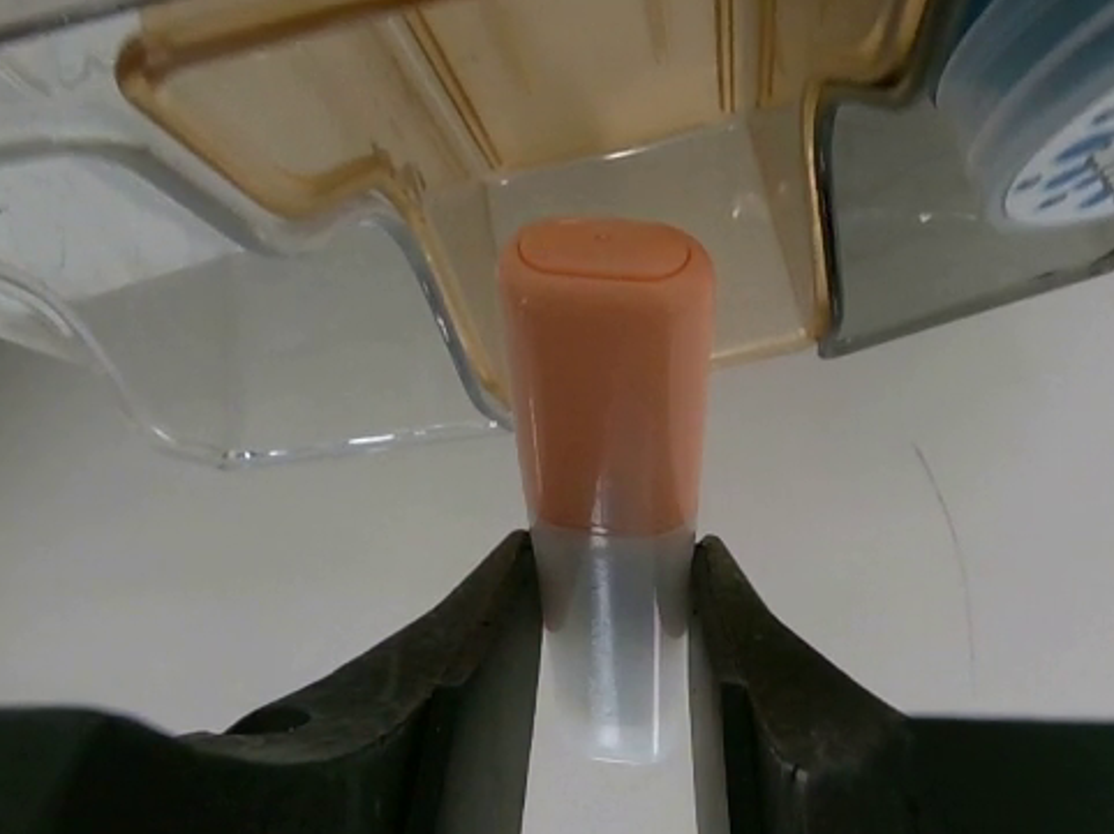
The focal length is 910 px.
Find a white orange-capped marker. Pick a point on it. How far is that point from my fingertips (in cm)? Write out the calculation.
Where the fingertips would meet: at (613, 540), depth ≈ 14.9 cm
White orange-capped marker: at (606, 296), depth ≈ 9.9 cm
Ahead = object depth - fingertip depth = 9.9 - 14.9 = -5.0 cm
Right of the fingertips ≈ 0.1 cm
Down from the fingertips ≈ -3.3 cm
Distance = sqrt(ahead^2 + right^2 + down^2) = sqrt((-5.0)^2 + 0.1^2 + (-3.3)^2) = 6.0 cm
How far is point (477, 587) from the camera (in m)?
0.11
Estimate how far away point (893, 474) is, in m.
0.27
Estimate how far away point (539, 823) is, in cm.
27.1
